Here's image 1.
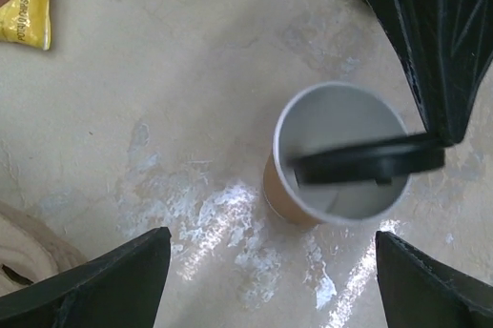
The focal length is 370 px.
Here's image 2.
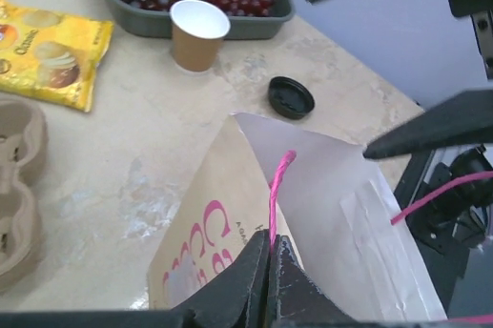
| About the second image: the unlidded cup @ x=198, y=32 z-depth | 55.2 cm. |
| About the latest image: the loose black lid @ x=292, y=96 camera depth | 68.1 cm. |
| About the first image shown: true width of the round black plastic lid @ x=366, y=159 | 1.7 cm. |
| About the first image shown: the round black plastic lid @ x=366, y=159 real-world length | 7.0 cm. |
